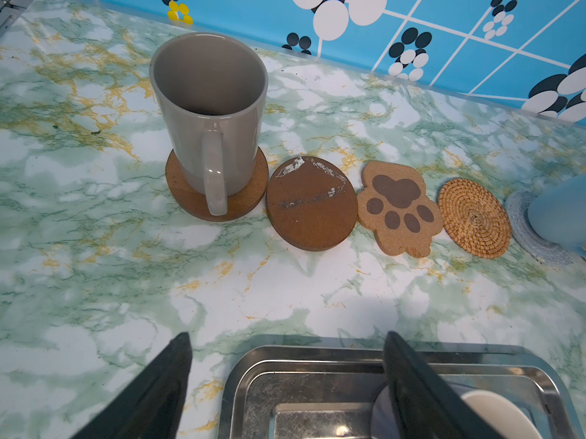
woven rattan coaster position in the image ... x=475, y=224
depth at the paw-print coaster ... 30.9 centimetres
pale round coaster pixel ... x=520, y=231
